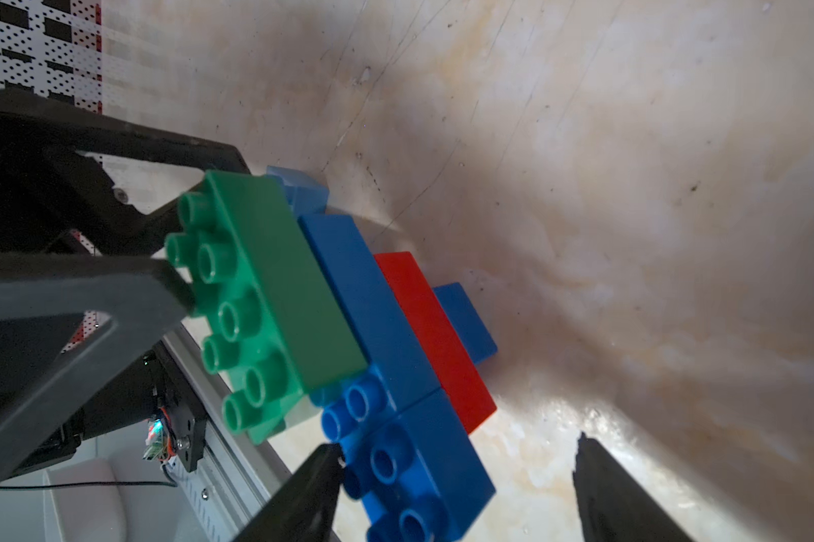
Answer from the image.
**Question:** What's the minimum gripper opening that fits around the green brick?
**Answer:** Approximately 1.3 inches.

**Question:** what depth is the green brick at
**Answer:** 3.3 inches from the camera.

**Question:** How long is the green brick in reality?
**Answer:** I'd say 2.5 inches.

